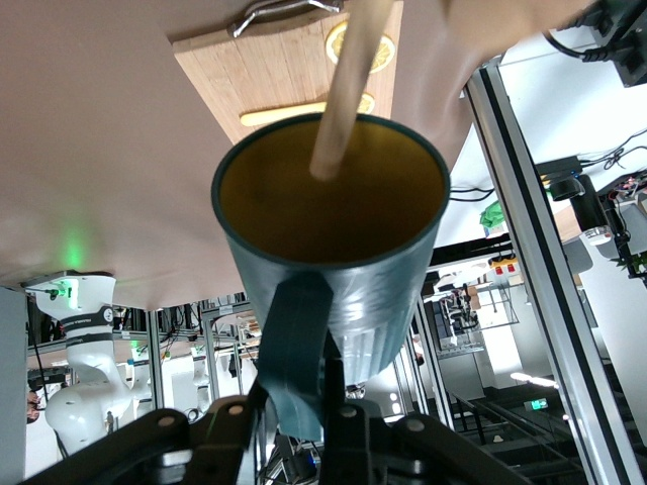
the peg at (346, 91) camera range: 12.5 centimetres
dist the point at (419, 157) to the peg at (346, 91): 3.9 centimetres
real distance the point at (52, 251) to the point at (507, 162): 92.8 centimetres
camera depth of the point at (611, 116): 78.8 centimetres
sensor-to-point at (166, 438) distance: 10.4 centimetres
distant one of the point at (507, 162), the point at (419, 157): The point at (507, 162)
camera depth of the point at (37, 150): 52.1 centimetres
